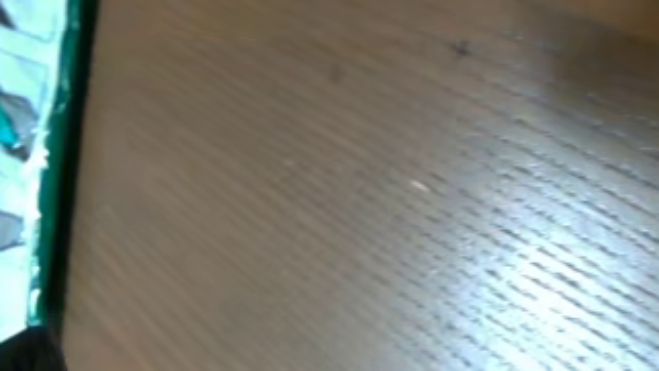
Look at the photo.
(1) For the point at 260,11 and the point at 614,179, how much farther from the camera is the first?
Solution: 2.2in
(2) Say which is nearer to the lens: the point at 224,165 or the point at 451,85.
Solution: The point at 451,85
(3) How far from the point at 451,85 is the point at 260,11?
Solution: 2.5in
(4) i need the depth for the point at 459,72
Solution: 5.9in
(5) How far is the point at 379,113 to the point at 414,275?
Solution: 1.6in
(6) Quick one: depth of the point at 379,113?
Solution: 6.5in
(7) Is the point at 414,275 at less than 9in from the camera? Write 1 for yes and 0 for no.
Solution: 1
